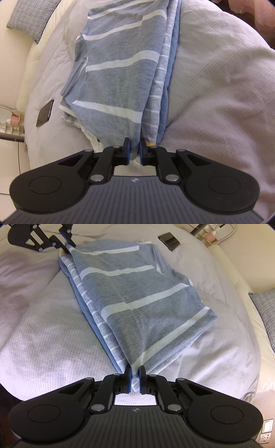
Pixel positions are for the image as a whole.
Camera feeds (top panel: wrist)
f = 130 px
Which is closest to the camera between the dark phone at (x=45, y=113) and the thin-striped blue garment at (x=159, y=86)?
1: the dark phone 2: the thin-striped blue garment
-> 2
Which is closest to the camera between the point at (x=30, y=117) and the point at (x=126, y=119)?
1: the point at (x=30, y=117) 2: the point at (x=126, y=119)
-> 2
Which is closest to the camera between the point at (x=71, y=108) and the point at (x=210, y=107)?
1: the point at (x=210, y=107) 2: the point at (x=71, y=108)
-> 1
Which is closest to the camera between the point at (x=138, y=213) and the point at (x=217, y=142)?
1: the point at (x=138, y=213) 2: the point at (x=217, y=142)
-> 1
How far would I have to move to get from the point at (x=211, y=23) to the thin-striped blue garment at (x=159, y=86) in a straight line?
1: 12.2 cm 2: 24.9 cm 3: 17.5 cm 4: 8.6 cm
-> 1
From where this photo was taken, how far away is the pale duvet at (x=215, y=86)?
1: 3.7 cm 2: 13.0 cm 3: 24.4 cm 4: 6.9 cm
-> 2
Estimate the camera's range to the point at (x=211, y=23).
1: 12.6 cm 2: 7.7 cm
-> 1
